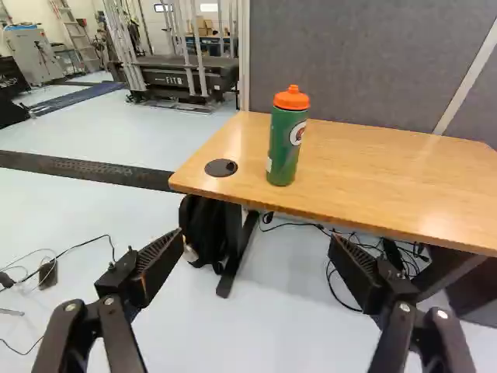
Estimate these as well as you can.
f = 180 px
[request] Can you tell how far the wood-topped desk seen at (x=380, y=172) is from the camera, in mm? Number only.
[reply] 506
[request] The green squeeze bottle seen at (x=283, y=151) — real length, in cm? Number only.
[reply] 21.0
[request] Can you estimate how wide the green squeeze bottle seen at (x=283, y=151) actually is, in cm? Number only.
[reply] 6.5
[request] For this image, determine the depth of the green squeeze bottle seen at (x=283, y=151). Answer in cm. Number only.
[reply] 39.0
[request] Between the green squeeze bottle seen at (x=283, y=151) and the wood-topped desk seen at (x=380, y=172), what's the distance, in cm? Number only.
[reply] 31.1
